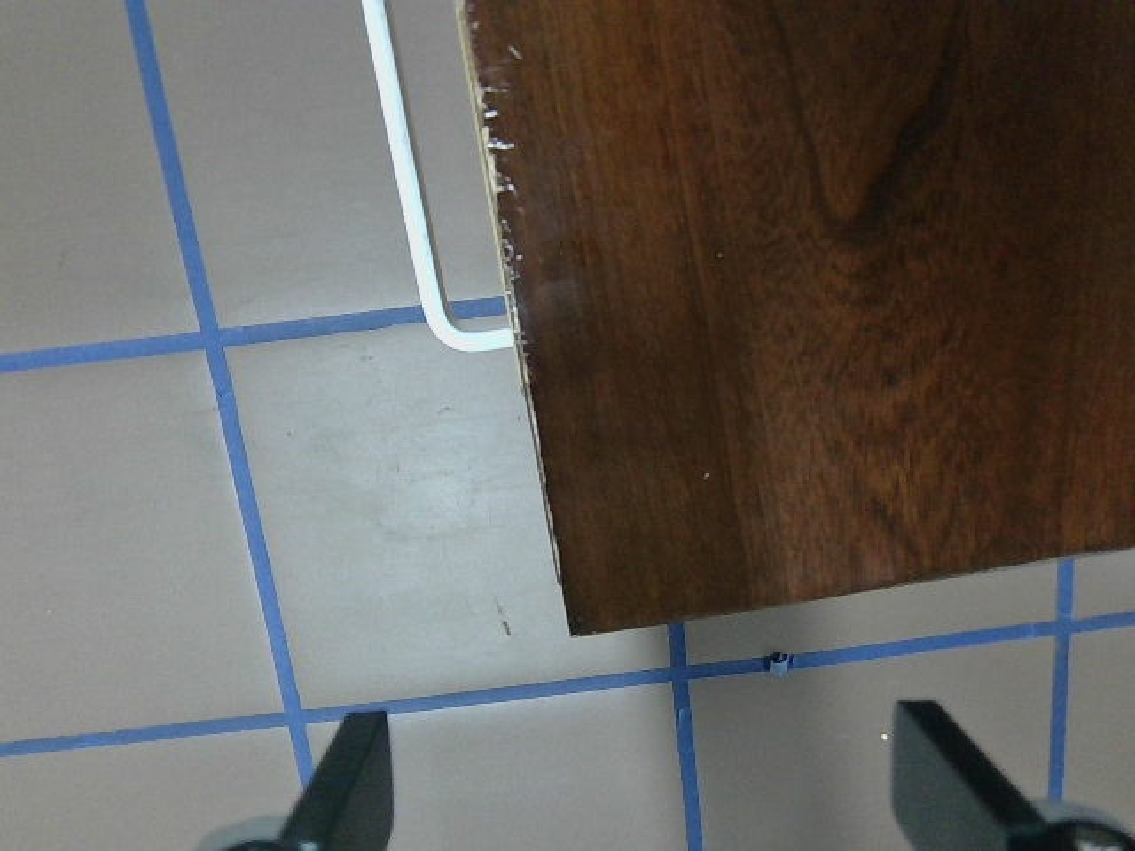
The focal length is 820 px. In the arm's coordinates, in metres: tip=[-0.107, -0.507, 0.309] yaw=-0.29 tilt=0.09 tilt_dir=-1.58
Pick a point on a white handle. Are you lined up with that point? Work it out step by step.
White handle: pixel (467, 341)
Where the gripper would land: (604, 543)
Gap right in the picture ~ -0.046 m
Gap up in the picture ~ 0.060 m
Picture right, in the arm's axes = (cos(yaw), sin(yaw)) = (cos(-0.29), sin(-0.29)) = (0.958, -0.286)
Picture up, in the arm's axes = (-sin(yaw), cos(yaw)) = (0.286, 0.958)
Move = gap right * picture right + gap up * picture up = -0.046 * (0.958, -0.286) + 0.060 * (0.286, 0.958) = (-0.027, 0.071) m
Target = tip + move = (-0.107, -0.507) + (-0.027, 0.071) = (-0.134, -0.436) m
Length of the move = sqrt((-0.027)**2 + 0.071**2) = 0.076 m
Lined up (within 0.02 m)? 0.076 >= 0.02, so no
